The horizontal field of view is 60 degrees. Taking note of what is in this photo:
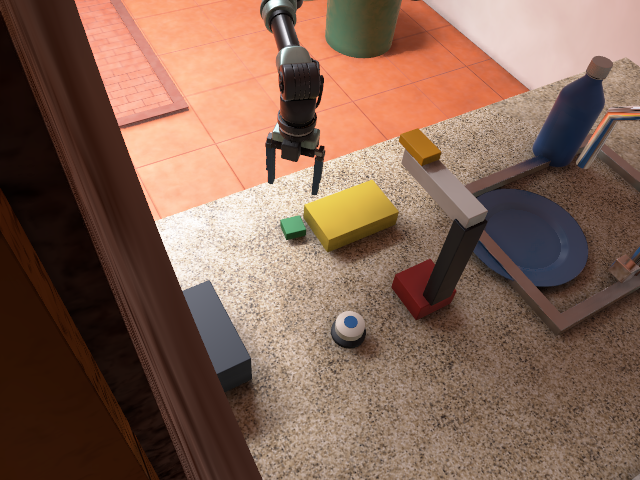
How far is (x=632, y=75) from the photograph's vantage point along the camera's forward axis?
5.593 feet

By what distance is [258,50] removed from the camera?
10.605 ft

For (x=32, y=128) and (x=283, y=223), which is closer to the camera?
(x=32, y=128)

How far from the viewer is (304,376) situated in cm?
101.8

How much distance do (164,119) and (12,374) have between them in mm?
2496

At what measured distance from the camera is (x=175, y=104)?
284.8 cm

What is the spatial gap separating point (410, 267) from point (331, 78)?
2.218 meters

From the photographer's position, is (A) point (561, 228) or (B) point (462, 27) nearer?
(A) point (561, 228)

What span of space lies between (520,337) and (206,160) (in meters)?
1.899

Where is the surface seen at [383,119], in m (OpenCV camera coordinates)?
(0.336, -0.638, 2.940)

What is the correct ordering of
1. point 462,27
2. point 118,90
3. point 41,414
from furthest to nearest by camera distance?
point 462,27 → point 118,90 → point 41,414

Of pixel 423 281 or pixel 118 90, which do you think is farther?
pixel 118 90

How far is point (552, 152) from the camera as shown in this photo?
1.385 meters

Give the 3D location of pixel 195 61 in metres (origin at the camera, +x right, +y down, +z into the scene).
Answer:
(-0.700, -1.004, 3.120)

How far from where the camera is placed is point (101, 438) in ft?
2.120

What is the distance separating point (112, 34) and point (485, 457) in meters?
3.098

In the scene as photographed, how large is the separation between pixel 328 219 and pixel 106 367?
591mm

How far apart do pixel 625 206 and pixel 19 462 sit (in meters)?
1.348

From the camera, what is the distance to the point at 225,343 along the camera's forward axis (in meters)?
0.953

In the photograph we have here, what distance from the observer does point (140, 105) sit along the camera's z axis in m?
2.833

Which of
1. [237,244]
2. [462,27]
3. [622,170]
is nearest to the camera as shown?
[237,244]

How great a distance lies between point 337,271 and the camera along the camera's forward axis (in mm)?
1167

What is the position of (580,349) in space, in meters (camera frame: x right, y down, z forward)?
(0.516, 0.217, 1.098)
